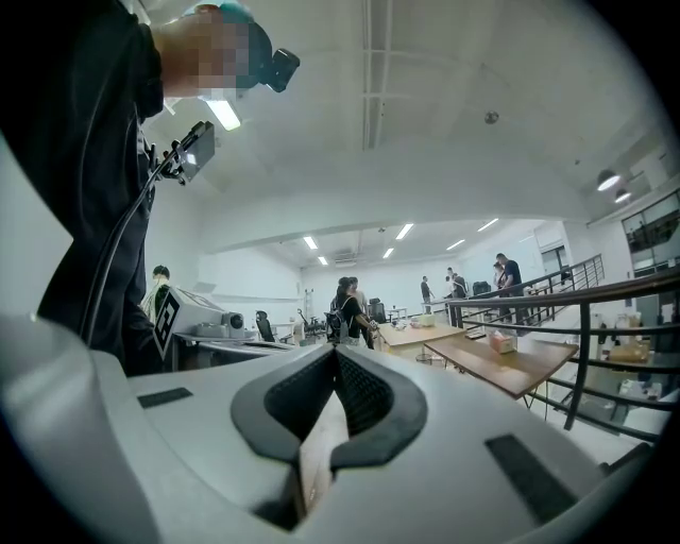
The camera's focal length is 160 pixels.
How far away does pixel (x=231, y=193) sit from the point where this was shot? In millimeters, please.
2395 mm

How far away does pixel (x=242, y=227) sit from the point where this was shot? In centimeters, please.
224.4 cm

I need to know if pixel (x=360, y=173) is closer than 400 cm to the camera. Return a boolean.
true

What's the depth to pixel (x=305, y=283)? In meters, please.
6.264 m

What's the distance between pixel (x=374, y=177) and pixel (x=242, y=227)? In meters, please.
2.149 m

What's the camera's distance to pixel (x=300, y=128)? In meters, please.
1.820 m

